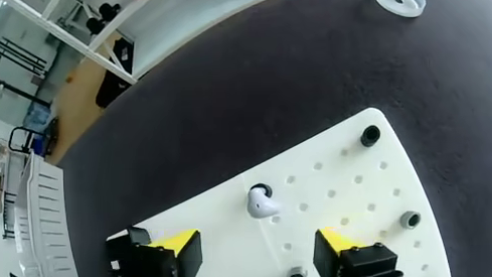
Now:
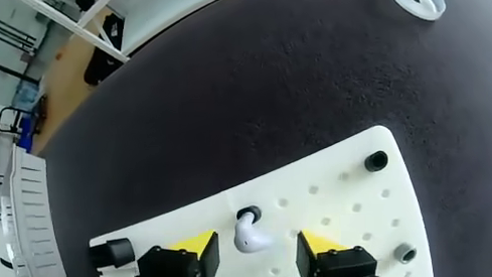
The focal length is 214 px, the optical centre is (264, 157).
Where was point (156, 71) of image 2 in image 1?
[174, 79]
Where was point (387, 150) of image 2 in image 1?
[380, 126]
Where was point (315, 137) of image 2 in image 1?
[316, 123]
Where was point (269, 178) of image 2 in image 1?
[278, 159]
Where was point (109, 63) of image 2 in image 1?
[120, 87]
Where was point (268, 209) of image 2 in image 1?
[278, 187]
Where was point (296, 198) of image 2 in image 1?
[302, 175]
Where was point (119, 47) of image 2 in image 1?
[129, 71]
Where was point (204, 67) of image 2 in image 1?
[218, 74]
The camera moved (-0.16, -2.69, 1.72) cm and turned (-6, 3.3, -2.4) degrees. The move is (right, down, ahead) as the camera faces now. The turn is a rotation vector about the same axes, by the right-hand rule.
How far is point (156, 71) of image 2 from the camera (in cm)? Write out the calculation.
Same point in image 1: (174, 79)
Lens distortion: too large to triangulate
Estimated depth ≈ 17.3 cm
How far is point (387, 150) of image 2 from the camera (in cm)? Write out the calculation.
Same point in image 1: (380, 126)
Lens distortion: too large to triangulate
Estimated depth ≈ 11.7 cm
